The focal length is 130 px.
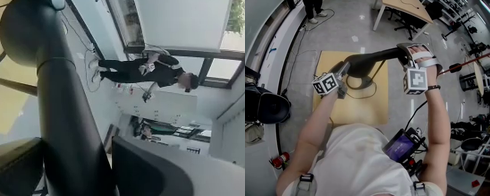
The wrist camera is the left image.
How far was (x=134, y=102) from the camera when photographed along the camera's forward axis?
3066 mm

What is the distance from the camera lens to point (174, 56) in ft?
7.971

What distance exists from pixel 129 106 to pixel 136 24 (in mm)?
1779

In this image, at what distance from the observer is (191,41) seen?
6.758 feet

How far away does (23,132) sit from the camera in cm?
125.9

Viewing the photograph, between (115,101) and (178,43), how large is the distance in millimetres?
1767

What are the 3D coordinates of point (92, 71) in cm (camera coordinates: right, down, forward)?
(-50.9, -46.4, 229.4)

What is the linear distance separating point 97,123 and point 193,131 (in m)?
5.339

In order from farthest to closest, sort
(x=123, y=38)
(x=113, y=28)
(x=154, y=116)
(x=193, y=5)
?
(x=154, y=116), (x=123, y=38), (x=113, y=28), (x=193, y=5)

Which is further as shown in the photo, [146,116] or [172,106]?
[146,116]

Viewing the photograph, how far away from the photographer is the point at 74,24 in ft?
5.331

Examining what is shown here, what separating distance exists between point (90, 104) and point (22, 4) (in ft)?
7.837

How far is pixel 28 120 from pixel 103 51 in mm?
1654

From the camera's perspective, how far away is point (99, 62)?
90.24 inches

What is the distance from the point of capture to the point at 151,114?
3328 millimetres

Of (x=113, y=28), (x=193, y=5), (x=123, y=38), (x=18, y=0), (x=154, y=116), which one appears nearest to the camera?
(x=18, y=0)

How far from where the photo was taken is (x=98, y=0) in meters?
1.483

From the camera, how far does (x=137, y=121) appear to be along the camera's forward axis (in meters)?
4.655

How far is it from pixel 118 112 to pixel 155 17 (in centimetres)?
274.1

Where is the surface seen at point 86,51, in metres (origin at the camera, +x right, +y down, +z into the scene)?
(-0.552, -0.738, 2.012)

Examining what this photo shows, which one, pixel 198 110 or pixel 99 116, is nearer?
pixel 99 116

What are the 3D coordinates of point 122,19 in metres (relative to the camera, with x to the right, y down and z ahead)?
(0.053, -1.232, 1.964)
